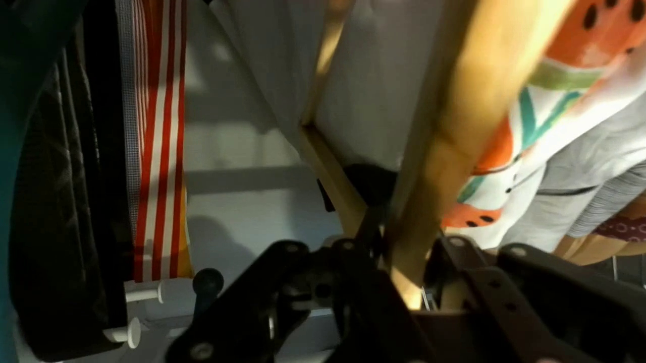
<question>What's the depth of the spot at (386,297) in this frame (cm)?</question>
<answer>9.1 cm</answer>
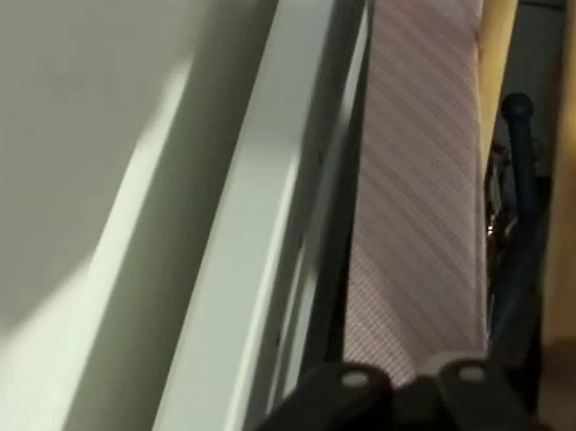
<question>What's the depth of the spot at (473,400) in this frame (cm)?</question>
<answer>11.3 cm</answer>
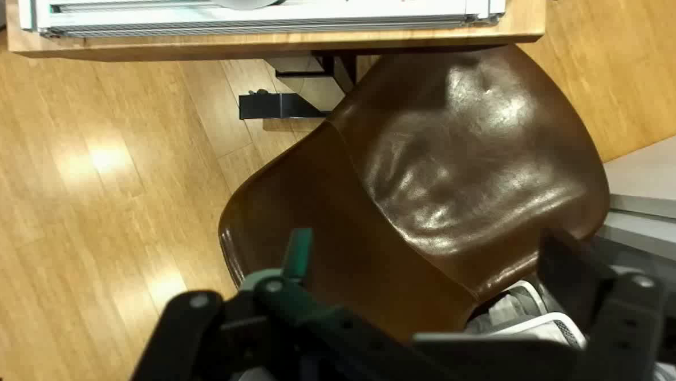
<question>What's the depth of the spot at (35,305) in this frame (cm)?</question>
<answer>138.7 cm</answer>
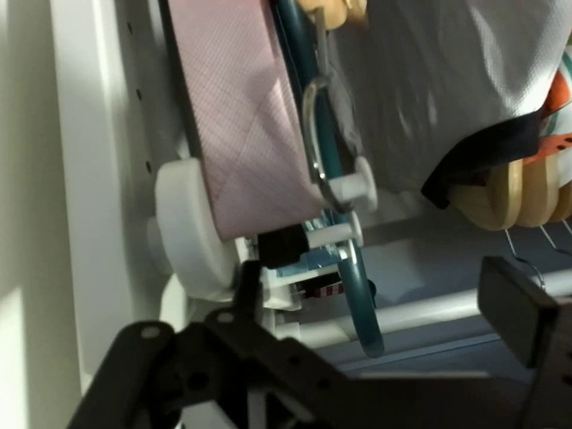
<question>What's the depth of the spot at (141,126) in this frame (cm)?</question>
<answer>17.0 cm</answer>
